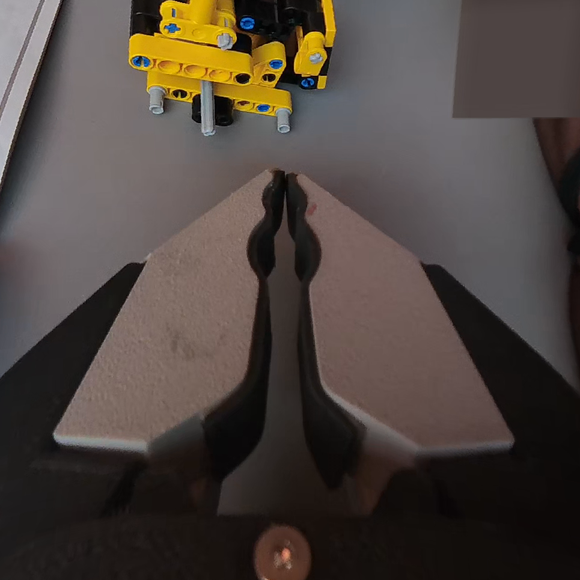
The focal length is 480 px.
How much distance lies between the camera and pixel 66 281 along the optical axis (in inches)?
5.64

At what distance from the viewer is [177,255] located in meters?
0.097

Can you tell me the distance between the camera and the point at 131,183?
157 mm

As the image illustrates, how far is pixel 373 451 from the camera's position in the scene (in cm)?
7.2

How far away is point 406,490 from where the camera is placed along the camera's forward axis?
0.063 meters

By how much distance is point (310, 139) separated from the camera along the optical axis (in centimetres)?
18.8

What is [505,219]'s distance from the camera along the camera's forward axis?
8.58 inches
